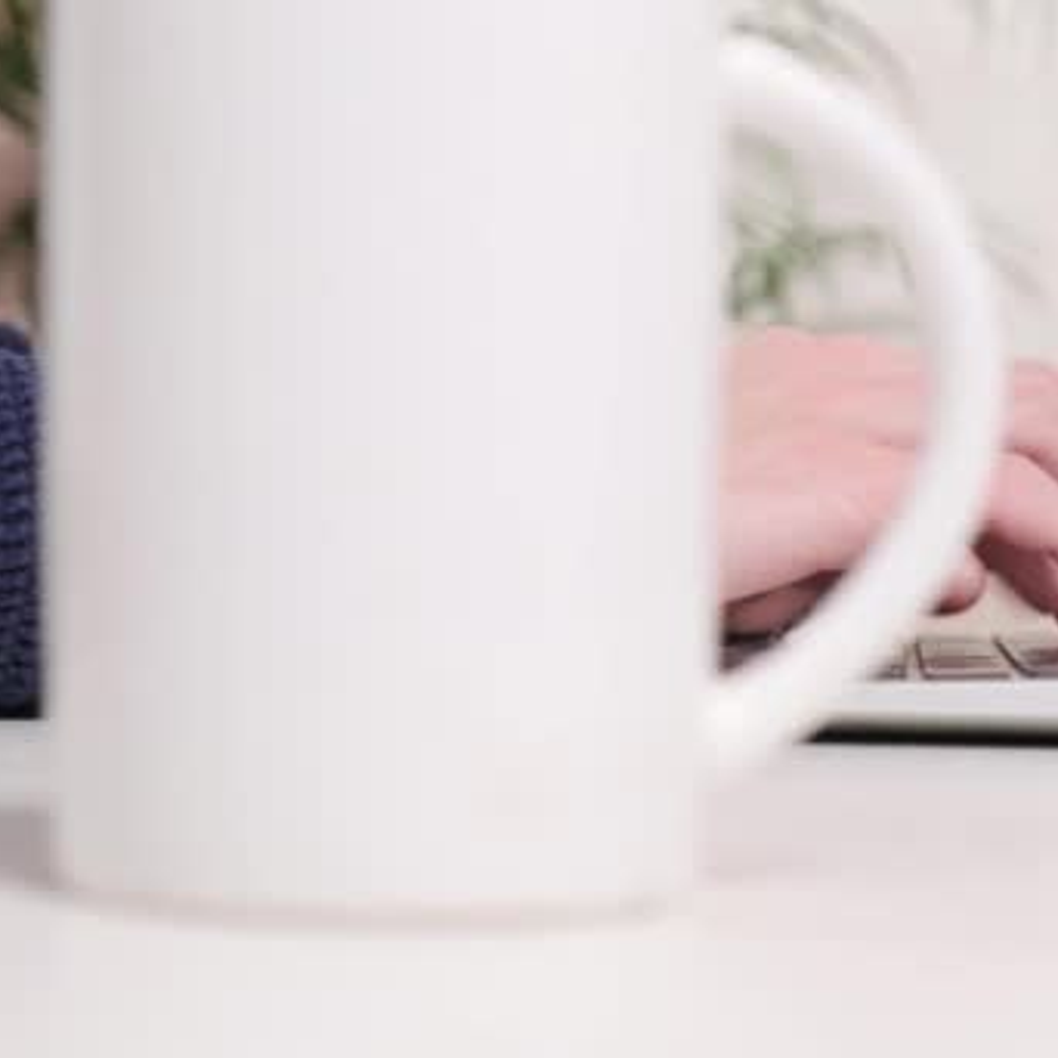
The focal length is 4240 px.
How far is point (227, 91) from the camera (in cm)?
47.4
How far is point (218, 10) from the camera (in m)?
0.473
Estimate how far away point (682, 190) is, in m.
0.485
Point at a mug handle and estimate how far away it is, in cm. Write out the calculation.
Location: (957, 409)
Endpoints: (821, 725), (889, 125)
Span in pixels = √((889 − 821)² + (725 − 125)²) = 604 px
Real span ≈ 7.0 cm
Depth = focal length × real span ÷ span in pixels = 4240 × 7.0 ÷ 604 = 49.1 cm
